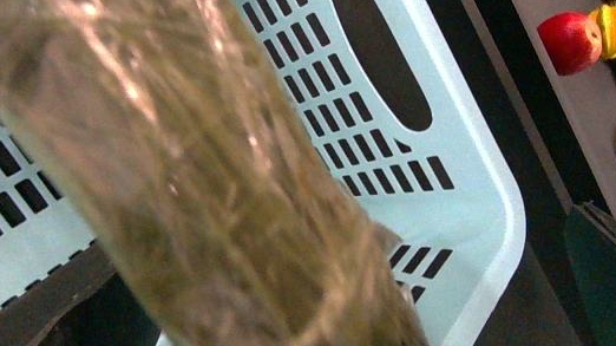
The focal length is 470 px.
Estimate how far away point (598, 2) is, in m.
0.935
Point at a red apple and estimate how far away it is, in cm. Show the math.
Location: (570, 36)
Edges: (560, 15), (587, 68)
Apparent size = √((587 − 560)² + (68 − 15)²) = 59 px
Physical size ≈ 8.9 cm
Distance = focal length × physical size / apparent size = 470 × 8.9 / 59 = 70.9 cm
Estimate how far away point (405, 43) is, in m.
0.256
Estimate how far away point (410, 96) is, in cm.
27.5
